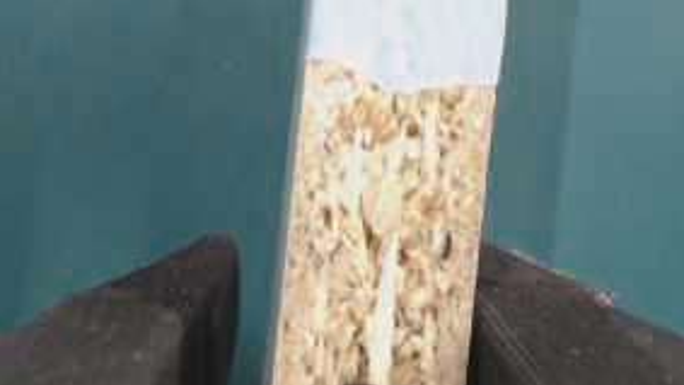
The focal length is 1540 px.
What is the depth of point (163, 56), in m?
0.159
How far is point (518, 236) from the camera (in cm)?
16.2
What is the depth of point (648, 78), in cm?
16.3
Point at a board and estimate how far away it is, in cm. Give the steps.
Location: (390, 158)
Opposite edges: (290, 185), (485, 202)
Size in pixels = sqrt((485 - 290)**2 + (202 - 185)**2) = 196 px
True size ~ 1.6 cm
Depth = focal length * true size / size in pixels = 1540 * 1.6 / 196 = 12.6 cm
